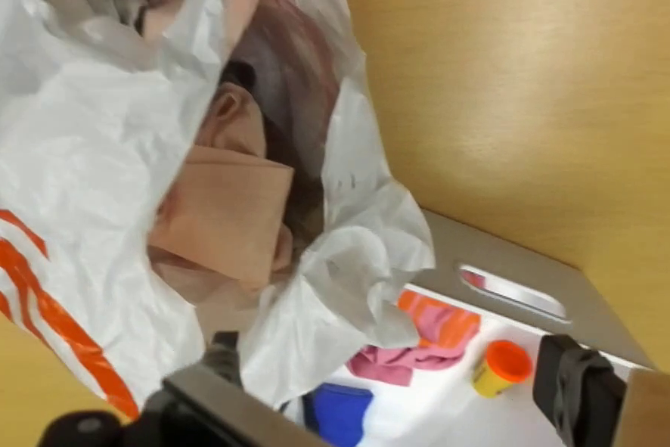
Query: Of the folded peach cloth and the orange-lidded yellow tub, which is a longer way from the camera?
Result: The orange-lidded yellow tub
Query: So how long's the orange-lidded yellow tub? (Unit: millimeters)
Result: 68mm
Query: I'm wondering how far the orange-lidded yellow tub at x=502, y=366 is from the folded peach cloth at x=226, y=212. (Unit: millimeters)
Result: 354mm
